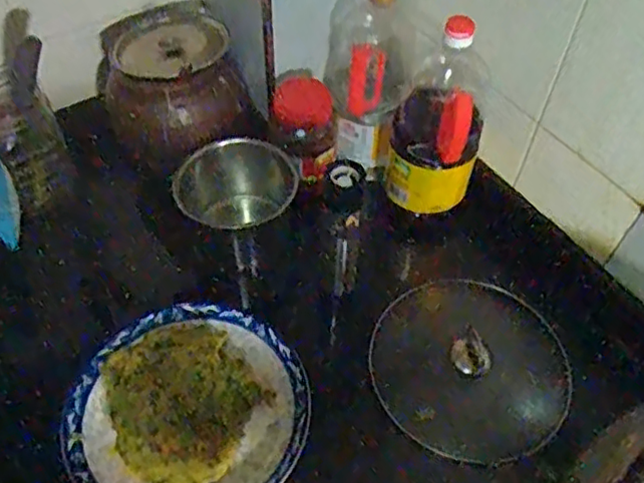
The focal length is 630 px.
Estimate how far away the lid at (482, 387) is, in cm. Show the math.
Endpoints: (367, 368), (571, 368)
Real size ≈ 24.3 cm
Size in the image = 571 − 367 = 204 px
Distance from the camera = focal length × real size / size in the image = 630 × 24.3 / 204 = 75.0 cm
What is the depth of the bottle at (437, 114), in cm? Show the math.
Endpoints: (458, 14), (419, 214)
Real size ≈ 26.0 cm
Size in the image = √((458 − 419)² + (214 − 14)²) = 204 px
Distance from the camera = focal length × real size / size in the image = 630 × 26.0 / 204 = 80.3 cm
